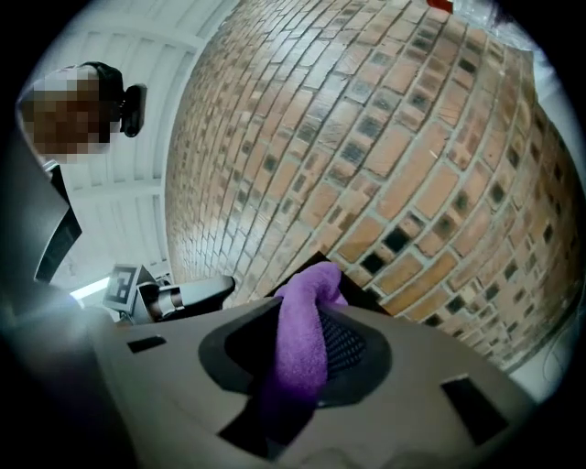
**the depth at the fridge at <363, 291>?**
about 11.4 inches

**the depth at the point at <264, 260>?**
about 18.2 inches

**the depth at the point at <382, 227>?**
about 10.2 inches

